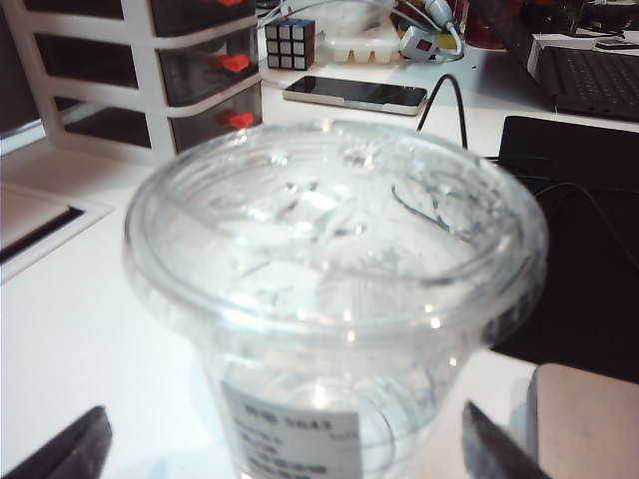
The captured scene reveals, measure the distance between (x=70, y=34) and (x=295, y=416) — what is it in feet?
1.195

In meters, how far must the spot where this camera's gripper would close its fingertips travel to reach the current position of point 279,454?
0.018

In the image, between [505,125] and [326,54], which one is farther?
[326,54]

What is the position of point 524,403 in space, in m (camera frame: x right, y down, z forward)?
(0.088, 0.073, 0.204)

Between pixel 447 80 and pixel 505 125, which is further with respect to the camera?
pixel 447 80

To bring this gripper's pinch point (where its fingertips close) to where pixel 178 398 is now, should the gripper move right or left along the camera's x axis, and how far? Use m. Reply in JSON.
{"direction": "left", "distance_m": 0.056}

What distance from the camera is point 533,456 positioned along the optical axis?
16.4cm

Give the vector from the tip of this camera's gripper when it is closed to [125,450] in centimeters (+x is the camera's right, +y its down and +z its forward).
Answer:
(-7.1, 4.5, 8.5)

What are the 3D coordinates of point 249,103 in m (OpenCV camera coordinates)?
(-0.073, -0.128, 0.423)

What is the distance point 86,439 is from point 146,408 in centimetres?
11.8

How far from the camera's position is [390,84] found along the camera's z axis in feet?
1.849

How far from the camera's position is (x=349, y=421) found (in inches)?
3.74

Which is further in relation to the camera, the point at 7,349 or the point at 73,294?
the point at 73,294

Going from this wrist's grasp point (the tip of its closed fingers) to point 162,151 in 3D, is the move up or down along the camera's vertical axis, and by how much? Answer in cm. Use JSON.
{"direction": "up", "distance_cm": 11.0}

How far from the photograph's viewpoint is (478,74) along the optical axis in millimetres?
648

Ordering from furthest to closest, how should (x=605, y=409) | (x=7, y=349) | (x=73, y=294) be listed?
(x=73, y=294), (x=7, y=349), (x=605, y=409)

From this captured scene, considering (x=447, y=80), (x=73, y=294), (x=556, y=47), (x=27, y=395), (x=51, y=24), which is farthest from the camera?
(x=556, y=47)

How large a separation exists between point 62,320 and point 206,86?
0.690 feet

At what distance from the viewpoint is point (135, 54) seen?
328 mm

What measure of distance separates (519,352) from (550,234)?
0.377 feet

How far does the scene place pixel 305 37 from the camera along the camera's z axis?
61.9 cm

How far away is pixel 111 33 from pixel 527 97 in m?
0.467

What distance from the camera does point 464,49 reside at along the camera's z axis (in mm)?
772

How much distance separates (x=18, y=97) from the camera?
0.383m

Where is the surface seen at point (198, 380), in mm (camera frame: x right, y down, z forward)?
(-59, 64, 208)

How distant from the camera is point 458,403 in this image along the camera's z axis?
20.3 centimetres

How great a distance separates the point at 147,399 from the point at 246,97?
0.964ft
